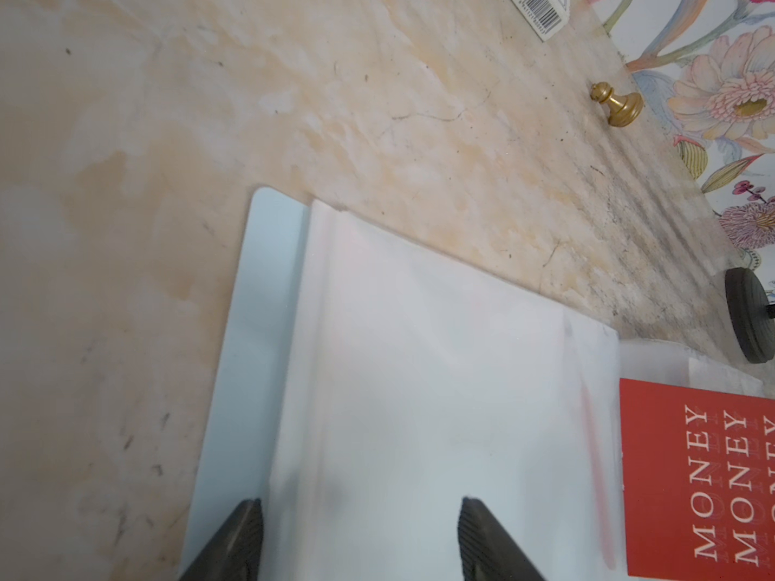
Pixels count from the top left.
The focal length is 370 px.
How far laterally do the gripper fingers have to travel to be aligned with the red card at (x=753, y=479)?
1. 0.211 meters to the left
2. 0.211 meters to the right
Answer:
2
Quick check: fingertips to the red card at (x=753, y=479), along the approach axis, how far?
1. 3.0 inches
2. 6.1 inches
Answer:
1
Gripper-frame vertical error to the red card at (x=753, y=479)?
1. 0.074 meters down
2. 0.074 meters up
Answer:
1
